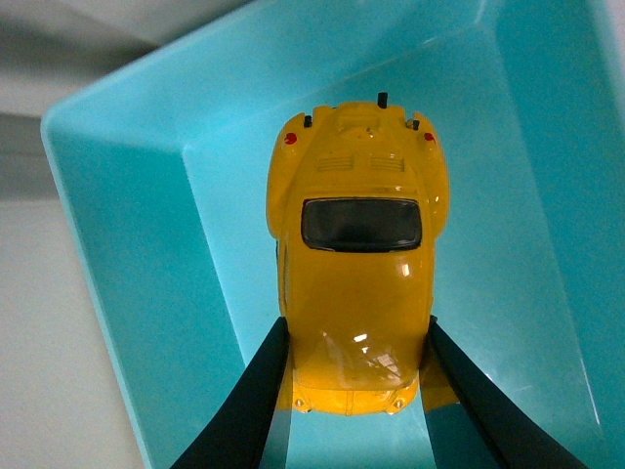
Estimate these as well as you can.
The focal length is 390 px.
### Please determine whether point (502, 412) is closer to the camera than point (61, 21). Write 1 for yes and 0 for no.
1

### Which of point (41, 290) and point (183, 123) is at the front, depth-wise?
point (183, 123)

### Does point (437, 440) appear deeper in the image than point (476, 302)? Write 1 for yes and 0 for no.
0

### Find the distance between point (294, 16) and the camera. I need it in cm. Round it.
16

